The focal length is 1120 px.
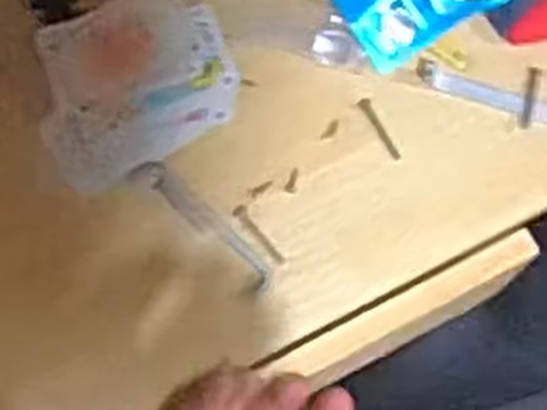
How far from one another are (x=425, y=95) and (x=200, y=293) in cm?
17.2

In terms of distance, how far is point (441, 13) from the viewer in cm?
63.9

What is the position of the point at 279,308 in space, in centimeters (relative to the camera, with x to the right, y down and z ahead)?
(0.4, 5.8, 62.3)

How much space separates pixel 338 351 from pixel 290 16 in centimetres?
19.5

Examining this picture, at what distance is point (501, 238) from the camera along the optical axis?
0.636 meters

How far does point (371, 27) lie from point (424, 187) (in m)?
0.097

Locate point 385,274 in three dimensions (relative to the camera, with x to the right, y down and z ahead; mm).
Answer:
(64, 40, 631)

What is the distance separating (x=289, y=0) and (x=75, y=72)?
12.9 centimetres

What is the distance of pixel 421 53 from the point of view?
0.645 metres

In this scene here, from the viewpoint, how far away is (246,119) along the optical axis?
0.642 m

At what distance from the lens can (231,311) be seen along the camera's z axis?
0.624 meters

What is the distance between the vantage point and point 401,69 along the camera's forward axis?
25.37 inches

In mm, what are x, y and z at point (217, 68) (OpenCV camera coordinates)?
(-31, -78, 640)

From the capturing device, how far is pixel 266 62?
646 mm

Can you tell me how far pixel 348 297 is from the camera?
627 millimetres

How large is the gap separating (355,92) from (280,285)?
0.392 ft

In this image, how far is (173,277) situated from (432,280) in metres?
0.148

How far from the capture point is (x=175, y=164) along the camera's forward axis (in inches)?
25.18
